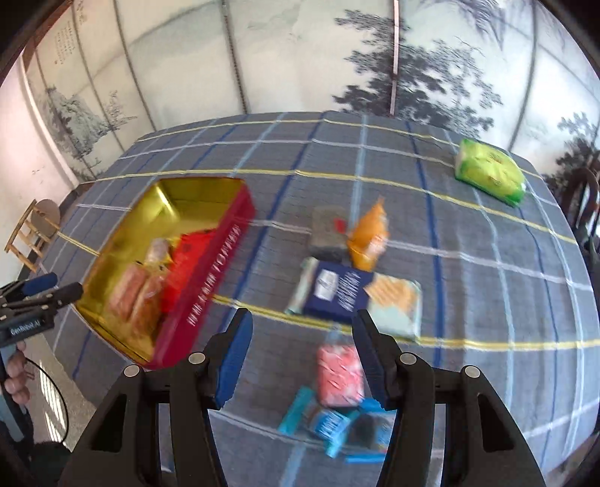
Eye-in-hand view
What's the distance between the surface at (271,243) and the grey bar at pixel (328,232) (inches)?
~2.7 inches
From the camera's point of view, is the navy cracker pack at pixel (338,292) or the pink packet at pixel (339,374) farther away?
The navy cracker pack
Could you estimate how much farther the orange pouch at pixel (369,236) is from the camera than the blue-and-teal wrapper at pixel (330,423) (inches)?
~3.0 inches
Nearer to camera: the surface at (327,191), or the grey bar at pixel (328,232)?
The grey bar at pixel (328,232)
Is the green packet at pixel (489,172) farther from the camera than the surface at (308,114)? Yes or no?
No
